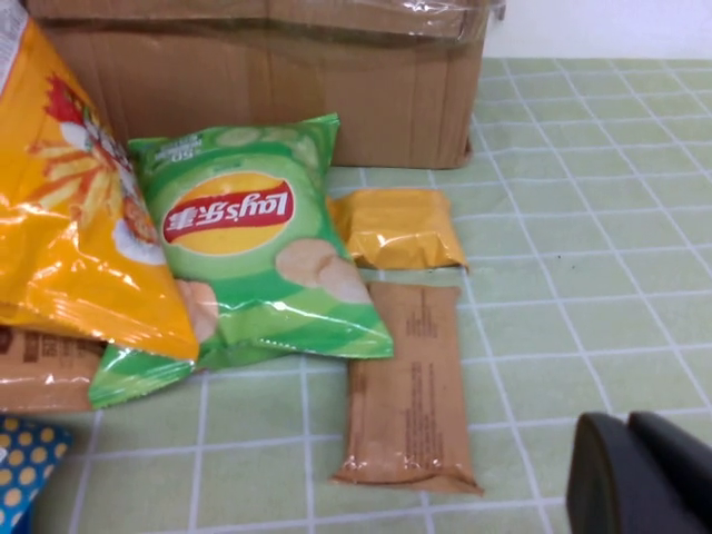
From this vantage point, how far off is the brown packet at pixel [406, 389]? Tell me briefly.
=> Estimated at 0.311 meters.
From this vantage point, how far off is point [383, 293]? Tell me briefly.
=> Estimated at 0.361 meters.
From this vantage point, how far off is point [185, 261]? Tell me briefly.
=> Estimated at 0.324 meters.
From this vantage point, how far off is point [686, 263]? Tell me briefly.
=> Estimated at 0.410 meters.
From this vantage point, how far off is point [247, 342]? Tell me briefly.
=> Estimated at 0.318 meters.
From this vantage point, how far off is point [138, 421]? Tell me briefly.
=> Estimated at 0.316 meters.
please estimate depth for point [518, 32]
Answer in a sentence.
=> Point [518, 32] sits about 0.610 meters away.
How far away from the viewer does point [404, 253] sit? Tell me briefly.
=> 0.387 meters or so.
